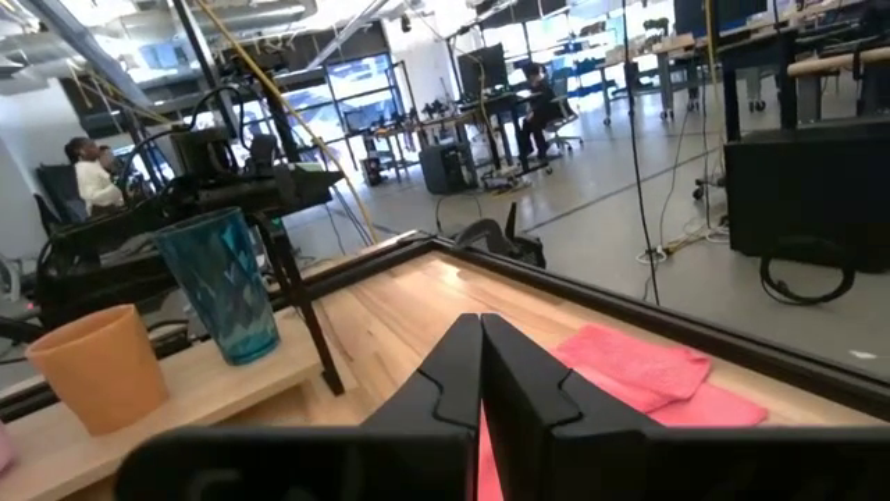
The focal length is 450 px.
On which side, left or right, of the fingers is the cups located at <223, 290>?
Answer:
Left
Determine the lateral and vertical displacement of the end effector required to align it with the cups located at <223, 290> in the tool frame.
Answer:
Left 23.4cm, then down 13.9cm
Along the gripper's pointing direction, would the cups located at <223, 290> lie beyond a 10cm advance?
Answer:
Yes
